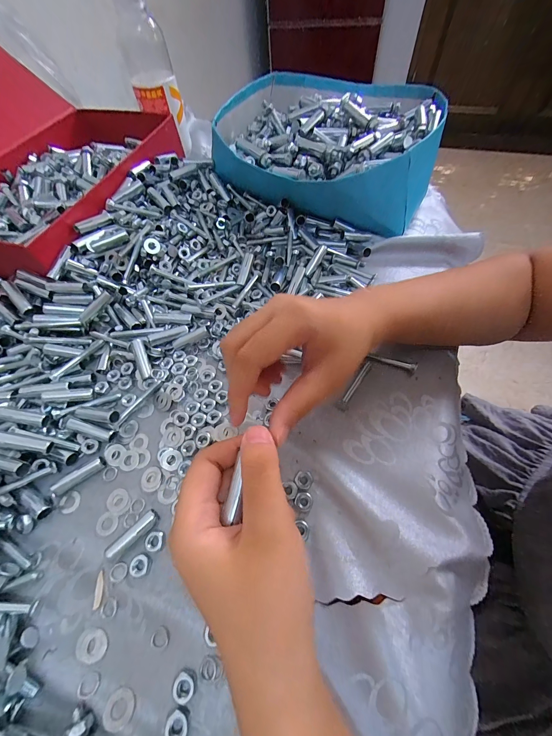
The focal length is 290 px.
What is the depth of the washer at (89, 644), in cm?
18.2
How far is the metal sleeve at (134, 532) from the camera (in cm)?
20.9
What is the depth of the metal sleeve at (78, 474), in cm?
23.2
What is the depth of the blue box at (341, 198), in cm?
39.2
